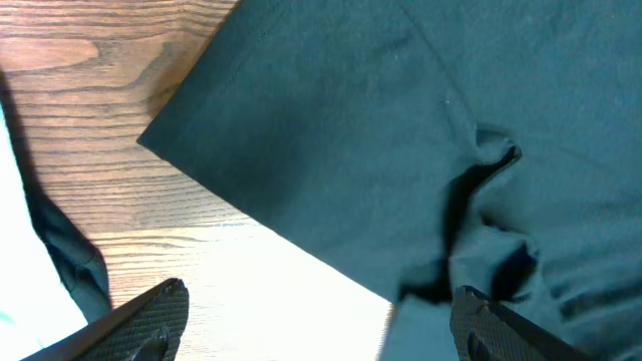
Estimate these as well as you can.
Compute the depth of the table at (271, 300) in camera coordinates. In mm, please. About 273mm from the camera.
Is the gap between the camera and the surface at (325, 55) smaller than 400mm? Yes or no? Yes.
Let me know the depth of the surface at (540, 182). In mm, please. Maybe 254mm.
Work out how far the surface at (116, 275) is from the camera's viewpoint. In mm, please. Looks like 242mm.
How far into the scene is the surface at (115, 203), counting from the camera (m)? Estimated at 0.22m.
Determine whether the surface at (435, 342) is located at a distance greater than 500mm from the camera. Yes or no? No.
